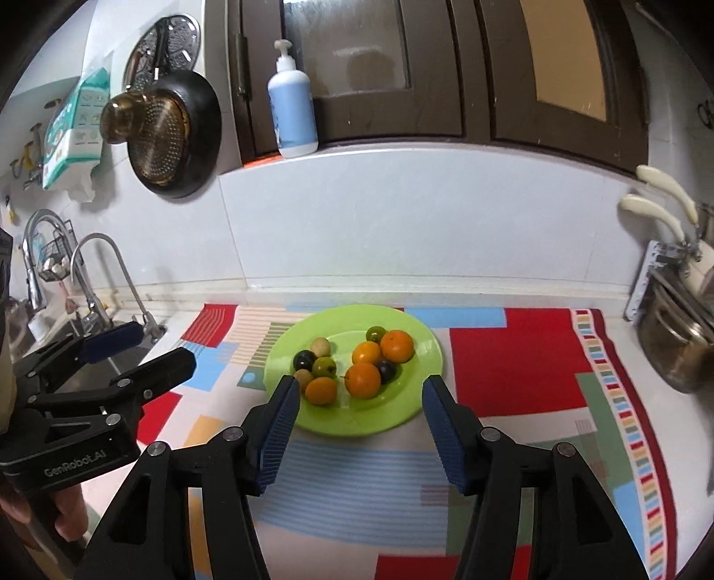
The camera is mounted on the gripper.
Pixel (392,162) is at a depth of thirty-one centimetres.
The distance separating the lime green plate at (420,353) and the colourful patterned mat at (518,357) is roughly fourteen centimetres.
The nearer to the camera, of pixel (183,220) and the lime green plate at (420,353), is the lime green plate at (420,353).
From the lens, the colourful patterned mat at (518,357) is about thirty-two centimetres away.
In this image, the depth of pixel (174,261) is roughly forty-six centimetres.
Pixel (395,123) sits thirty-four centimetres from the camera.
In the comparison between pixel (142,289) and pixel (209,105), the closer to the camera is pixel (209,105).
